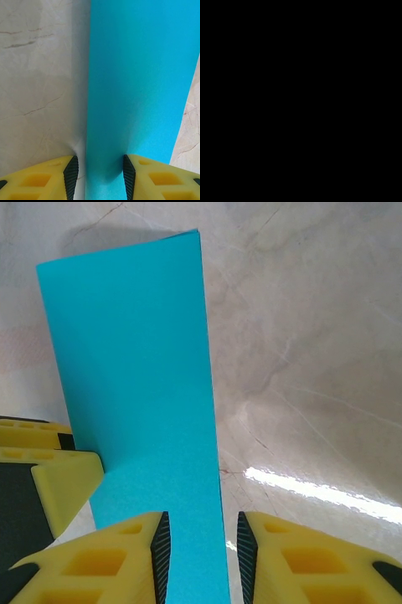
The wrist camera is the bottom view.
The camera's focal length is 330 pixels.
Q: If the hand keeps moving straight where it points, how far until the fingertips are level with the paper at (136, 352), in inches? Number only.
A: 3
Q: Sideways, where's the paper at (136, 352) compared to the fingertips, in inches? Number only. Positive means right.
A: -1
